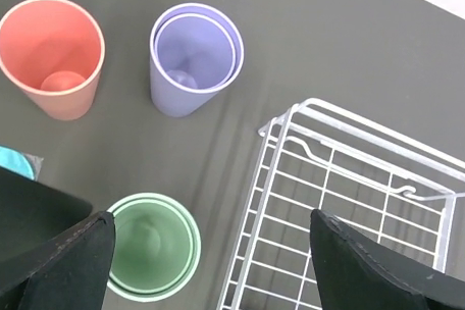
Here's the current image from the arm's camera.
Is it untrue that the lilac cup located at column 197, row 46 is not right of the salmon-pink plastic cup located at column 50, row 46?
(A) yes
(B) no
A
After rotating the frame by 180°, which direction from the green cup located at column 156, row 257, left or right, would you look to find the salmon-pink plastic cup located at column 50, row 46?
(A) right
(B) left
A
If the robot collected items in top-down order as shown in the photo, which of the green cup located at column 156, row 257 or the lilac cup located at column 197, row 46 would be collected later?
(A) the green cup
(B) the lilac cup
A
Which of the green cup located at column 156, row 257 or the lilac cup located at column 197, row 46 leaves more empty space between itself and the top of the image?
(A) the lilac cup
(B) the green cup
B
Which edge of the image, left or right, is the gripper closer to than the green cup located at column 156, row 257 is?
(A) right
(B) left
A
